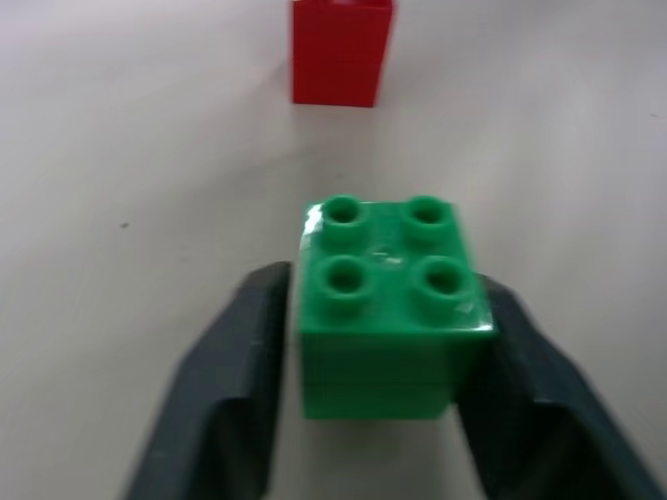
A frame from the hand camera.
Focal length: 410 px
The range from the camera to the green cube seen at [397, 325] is 69 millimetres.
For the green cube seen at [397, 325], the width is 33 millimetres.
